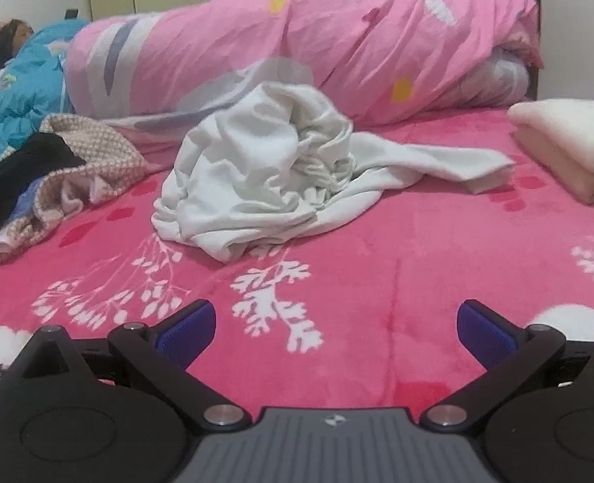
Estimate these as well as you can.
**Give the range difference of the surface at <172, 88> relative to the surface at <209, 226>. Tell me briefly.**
The gap is 18.4 centimetres.

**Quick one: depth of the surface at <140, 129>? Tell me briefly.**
The surface at <140, 129> sits about 60.5 centimetres away.

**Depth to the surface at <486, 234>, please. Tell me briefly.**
The depth is 36.9 centimetres.

